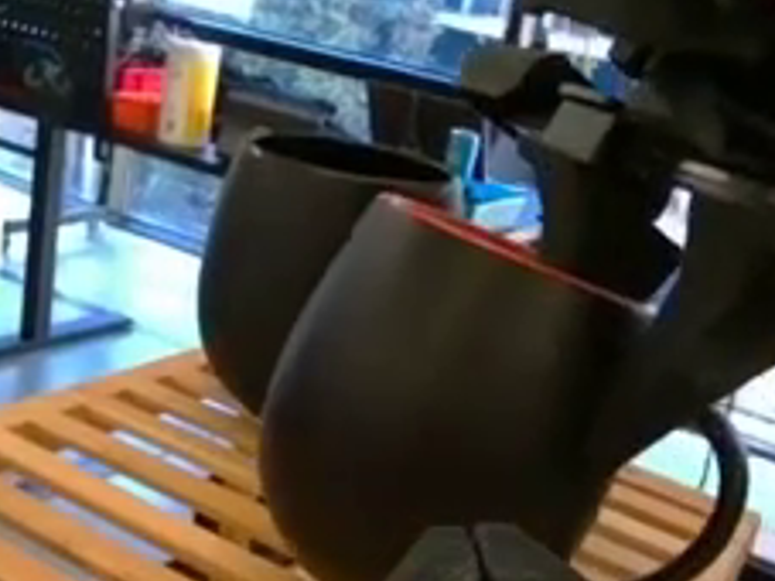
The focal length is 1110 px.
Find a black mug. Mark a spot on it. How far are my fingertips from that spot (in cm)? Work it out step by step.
Where the fingertips would meet: pixel (464, 567), depth ≈ 11.0 cm
Black mug: pixel (455, 357), depth ≈ 28.4 cm
Forward = object depth - fingertip depth = 28.4 - 11.0 = 17.4 cm
Right of the fingertips ≈ 1.4 cm
Down from the fingertips ≈ -2.3 cm
Straight-line distance = sqrt(forward^2 + right^2 + down^2) = sqrt(17.4^2 + 1.4^2 + (-2.3)^2) = 17.6 cm
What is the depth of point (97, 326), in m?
3.339
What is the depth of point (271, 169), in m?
0.427
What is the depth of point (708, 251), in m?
0.274
